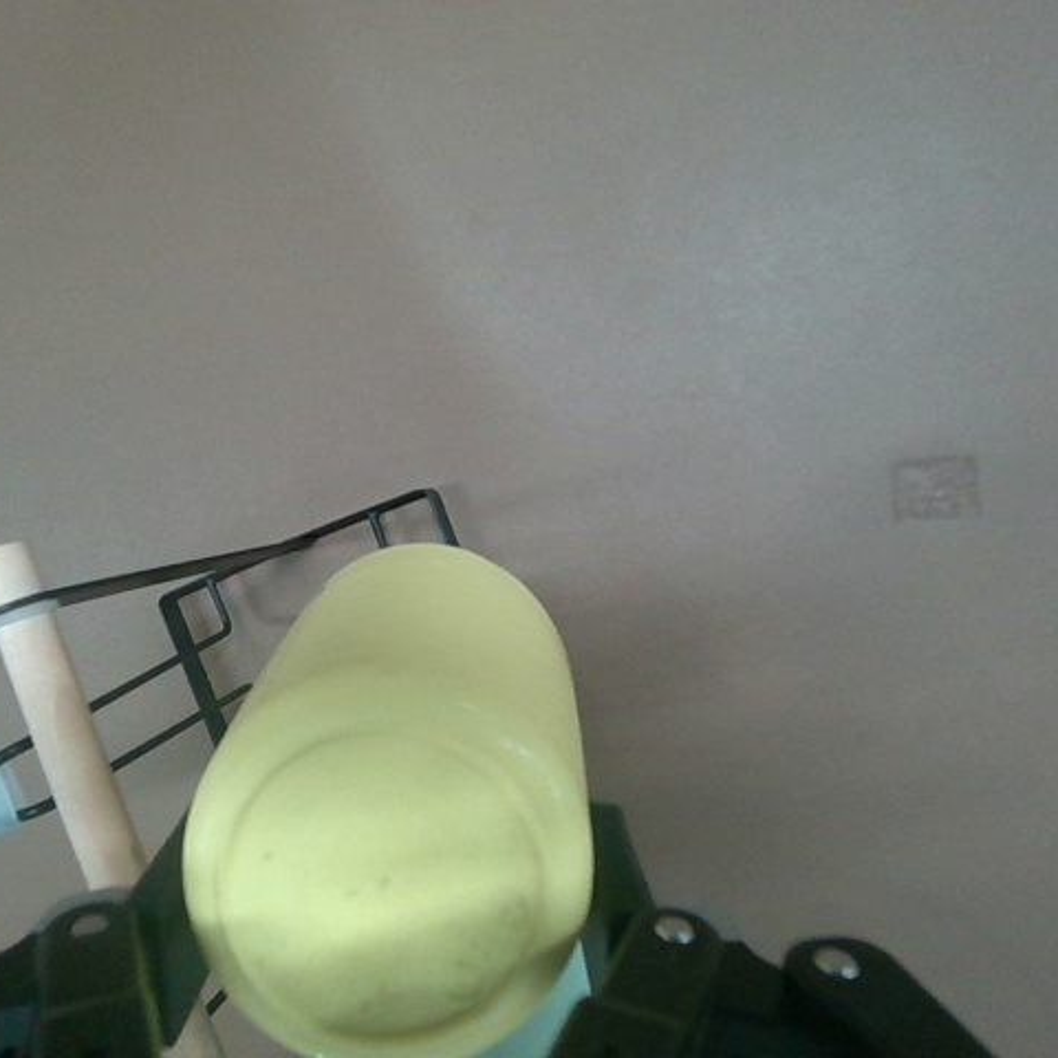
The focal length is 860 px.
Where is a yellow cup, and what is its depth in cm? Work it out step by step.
Location: (386, 843)
Endpoints: (195, 801), (585, 801)
Apparent span = 585 - 195 = 390 px
Real span ≈ 5.5 cm
Depth = focal length * real span / apparent span = 860 * 5.5 / 390 = 12.1 cm
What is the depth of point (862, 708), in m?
0.324
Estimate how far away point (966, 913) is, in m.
0.321
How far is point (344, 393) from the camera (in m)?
0.358
